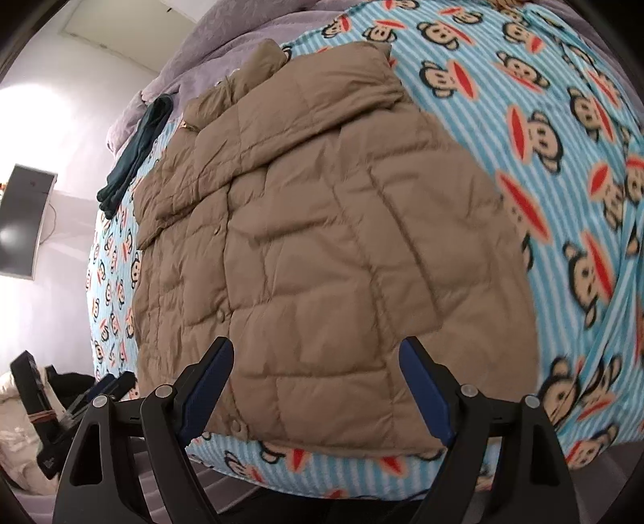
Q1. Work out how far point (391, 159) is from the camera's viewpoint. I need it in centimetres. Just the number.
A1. 19

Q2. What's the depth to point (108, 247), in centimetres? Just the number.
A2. 59

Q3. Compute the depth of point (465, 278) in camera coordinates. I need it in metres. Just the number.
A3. 0.15

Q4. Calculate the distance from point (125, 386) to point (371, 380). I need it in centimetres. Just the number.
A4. 23

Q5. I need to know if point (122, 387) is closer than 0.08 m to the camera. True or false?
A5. False.

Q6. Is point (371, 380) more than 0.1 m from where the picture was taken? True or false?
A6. True.

